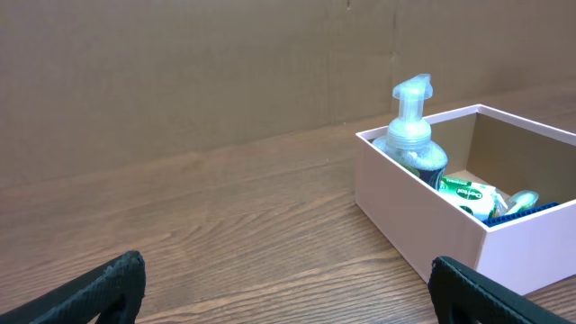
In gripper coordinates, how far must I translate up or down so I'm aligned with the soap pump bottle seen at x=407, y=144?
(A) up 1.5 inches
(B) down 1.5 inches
B
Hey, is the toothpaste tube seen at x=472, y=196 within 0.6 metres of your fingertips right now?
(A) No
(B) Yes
B
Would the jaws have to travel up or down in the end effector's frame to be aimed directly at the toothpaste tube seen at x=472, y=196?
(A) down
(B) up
A
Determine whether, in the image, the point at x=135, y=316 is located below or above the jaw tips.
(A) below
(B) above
A
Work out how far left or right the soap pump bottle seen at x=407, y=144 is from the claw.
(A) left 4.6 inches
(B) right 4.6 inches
B
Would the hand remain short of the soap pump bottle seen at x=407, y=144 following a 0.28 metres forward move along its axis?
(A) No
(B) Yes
A
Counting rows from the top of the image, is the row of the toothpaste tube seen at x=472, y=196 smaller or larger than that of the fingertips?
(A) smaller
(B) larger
A
